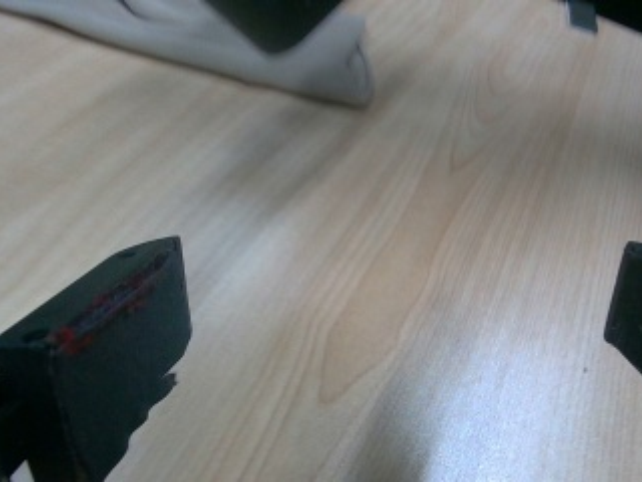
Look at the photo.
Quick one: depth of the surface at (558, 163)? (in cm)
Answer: 22.1
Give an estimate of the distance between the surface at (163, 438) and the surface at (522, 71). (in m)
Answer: 0.277
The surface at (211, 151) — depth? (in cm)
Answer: 20.0
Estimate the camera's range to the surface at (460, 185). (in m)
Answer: 0.204
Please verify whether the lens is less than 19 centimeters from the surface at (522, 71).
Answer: no
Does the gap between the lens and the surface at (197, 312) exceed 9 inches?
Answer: no
